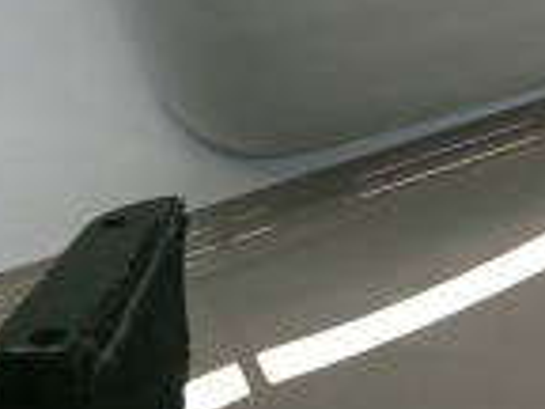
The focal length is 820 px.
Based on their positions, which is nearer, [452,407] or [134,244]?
[134,244]

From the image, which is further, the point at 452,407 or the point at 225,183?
the point at 225,183

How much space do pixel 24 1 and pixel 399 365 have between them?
136 millimetres

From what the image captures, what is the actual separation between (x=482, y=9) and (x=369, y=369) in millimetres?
75

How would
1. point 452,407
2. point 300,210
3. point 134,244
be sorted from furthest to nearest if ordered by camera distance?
point 300,210 > point 452,407 > point 134,244

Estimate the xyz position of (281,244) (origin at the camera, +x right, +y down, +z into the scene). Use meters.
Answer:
(0.003, 0.009, 0.178)

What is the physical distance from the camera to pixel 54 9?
0.218 m

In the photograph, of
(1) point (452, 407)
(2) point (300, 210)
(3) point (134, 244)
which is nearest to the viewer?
(3) point (134, 244)

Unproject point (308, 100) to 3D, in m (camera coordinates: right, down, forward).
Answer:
(0.008, -0.022, 0.170)

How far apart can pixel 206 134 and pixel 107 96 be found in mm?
32

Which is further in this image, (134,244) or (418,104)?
(418,104)

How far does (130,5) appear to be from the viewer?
0.171 metres

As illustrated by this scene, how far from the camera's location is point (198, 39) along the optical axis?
0.154 meters

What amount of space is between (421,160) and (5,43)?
108 mm

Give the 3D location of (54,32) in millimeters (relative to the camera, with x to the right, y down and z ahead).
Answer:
(-55, -44, 214)

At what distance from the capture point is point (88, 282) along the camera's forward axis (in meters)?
0.081

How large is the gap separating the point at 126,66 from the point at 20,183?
4.0 centimetres

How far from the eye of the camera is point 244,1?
5.57 inches

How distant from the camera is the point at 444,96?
187 mm

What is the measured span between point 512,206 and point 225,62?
0.074m

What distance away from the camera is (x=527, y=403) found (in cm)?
15.9

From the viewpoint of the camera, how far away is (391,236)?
179 mm

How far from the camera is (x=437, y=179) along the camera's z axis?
18.7 cm
